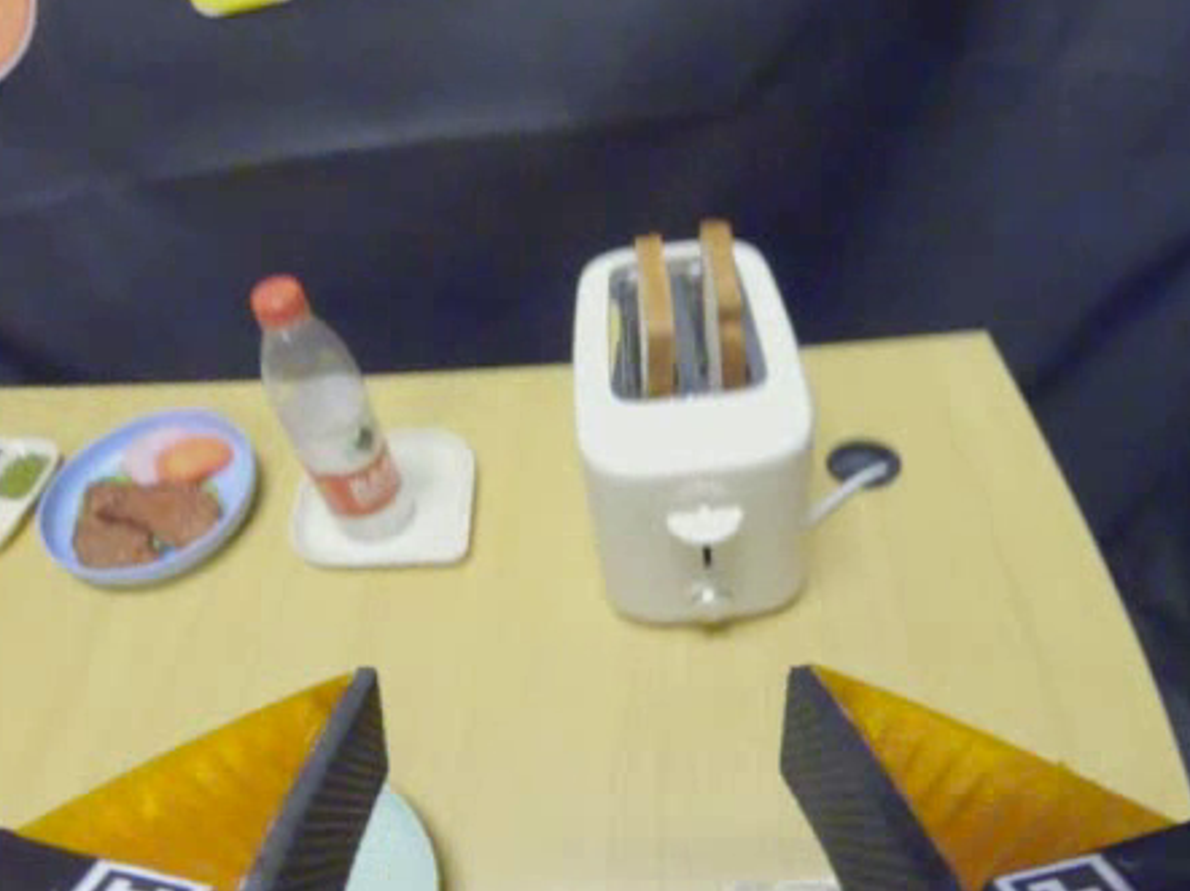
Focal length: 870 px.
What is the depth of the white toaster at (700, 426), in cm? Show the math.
Physical size ≈ 11.9 cm
Opposite edges: (580, 451), (813, 404)
Size in the image = √((813 − 580)² + (451 − 404)²) = 238 px
Distance from the camera = focal length × physical size ÷ size in the image = 870 × 11.9 ÷ 238 = 43.5 cm
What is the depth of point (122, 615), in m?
0.532
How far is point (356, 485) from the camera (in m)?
0.555
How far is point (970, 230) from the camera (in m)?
0.781
